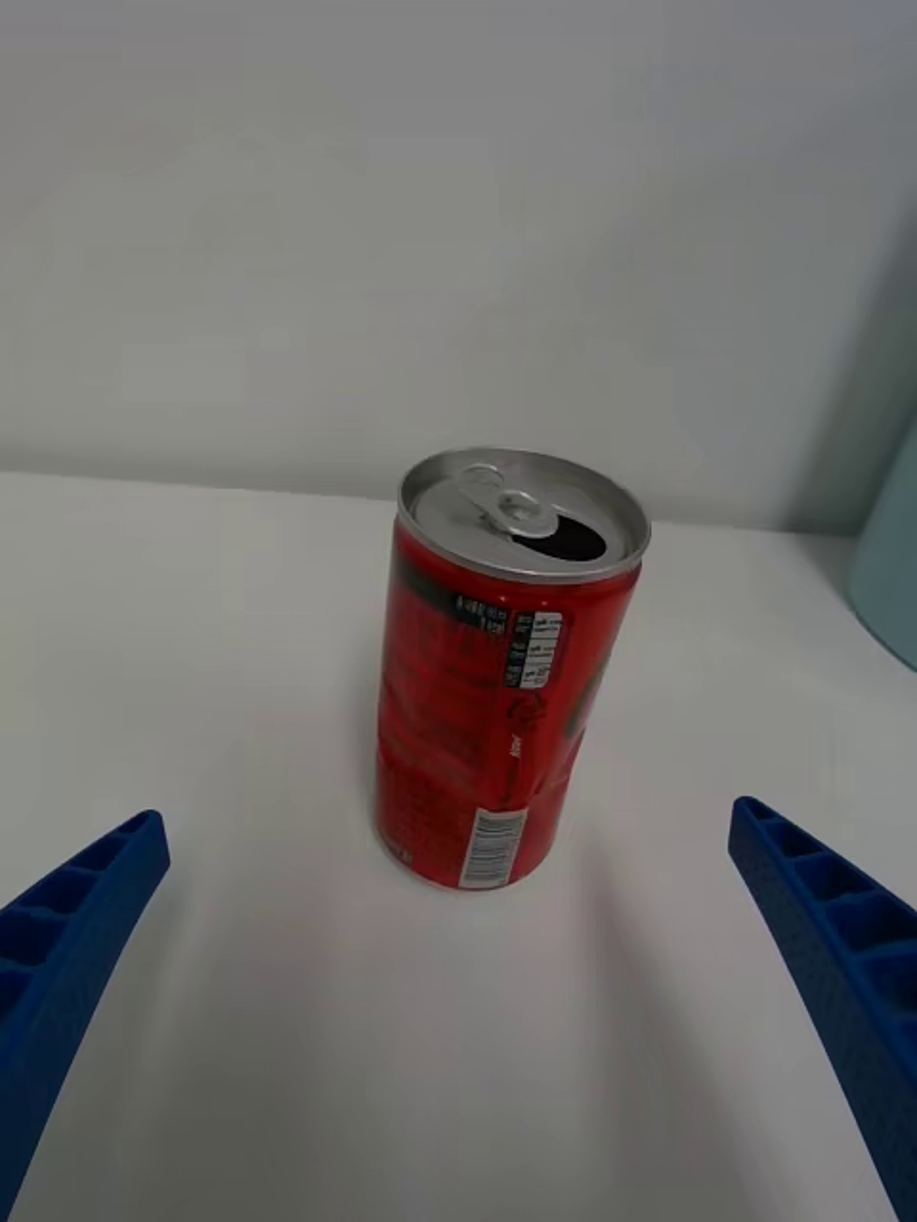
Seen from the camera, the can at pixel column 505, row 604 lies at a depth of 13.6 centimetres.
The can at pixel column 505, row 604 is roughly 4.7 centimetres across.
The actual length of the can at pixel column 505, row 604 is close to 10.8 centimetres.
